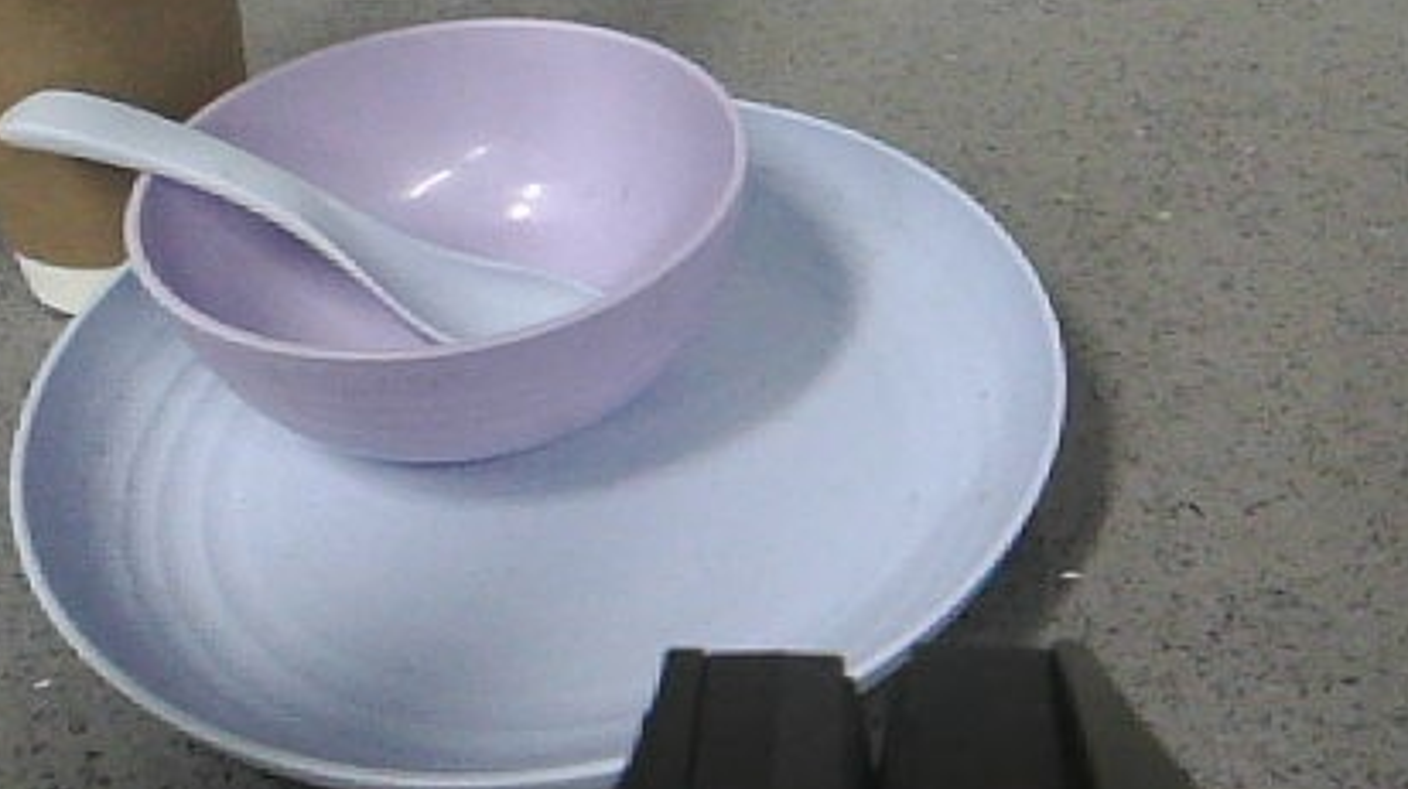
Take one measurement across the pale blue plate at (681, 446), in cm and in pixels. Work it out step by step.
Physical size ≈ 20.6 cm
Edge pixels: (53, 620), (1057, 342)
Size in pixels = √((1057 − 53)² + (620 − 342)²) = 1042 px
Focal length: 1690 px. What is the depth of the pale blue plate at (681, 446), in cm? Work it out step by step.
Distance = focal length × physical size ÷ size in pixels = 1690 × 20.6 ÷ 1042 = 33.4 cm
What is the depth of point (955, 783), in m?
0.095
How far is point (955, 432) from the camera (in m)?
0.380
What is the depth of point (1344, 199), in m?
0.468
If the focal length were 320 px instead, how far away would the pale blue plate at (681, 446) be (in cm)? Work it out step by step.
Distance = focal length × physical size ÷ size in pixels = 320 × 20.6 ÷ 1042 = 6.3 cm
